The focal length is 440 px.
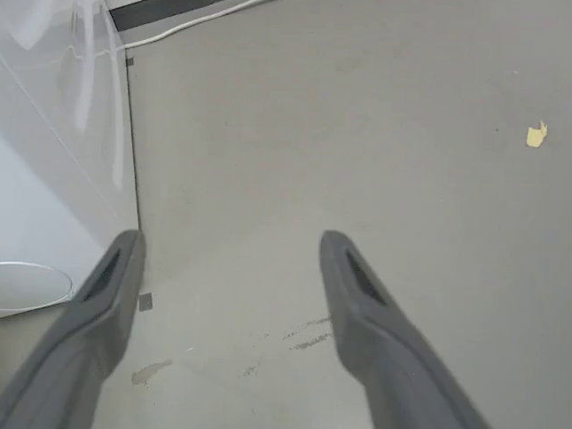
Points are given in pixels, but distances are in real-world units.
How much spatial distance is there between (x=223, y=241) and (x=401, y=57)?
14.96 inches

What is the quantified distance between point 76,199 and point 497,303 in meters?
0.41

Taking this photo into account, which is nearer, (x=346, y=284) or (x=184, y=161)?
(x=346, y=284)

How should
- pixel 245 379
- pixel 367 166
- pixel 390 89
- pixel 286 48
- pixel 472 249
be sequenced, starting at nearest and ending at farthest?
pixel 245 379 < pixel 472 249 < pixel 367 166 < pixel 390 89 < pixel 286 48

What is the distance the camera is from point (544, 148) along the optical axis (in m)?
0.56

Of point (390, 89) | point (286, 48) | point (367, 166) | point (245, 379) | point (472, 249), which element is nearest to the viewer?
point (245, 379)

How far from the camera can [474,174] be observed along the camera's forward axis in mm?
550

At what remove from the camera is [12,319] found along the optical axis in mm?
471

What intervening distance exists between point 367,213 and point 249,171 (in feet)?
0.52

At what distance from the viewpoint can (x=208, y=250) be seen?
0.52 metres

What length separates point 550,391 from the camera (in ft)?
1.37

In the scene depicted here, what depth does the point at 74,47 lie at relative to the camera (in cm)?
44.7

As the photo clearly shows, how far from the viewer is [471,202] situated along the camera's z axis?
530 mm

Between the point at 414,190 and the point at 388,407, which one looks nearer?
the point at 388,407

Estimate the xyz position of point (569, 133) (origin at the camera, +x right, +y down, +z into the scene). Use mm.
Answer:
(337, -97, 570)

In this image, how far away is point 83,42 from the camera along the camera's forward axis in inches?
19.34

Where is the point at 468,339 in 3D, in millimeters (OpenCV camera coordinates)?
(174, 121, 447)

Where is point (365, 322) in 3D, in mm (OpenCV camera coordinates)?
(15, 21, 86)

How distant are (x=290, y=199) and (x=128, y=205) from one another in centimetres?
19.9

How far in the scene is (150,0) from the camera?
0.73 metres

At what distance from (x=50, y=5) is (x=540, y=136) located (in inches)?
22.57

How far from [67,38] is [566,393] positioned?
587 millimetres

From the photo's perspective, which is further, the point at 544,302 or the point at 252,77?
the point at 252,77
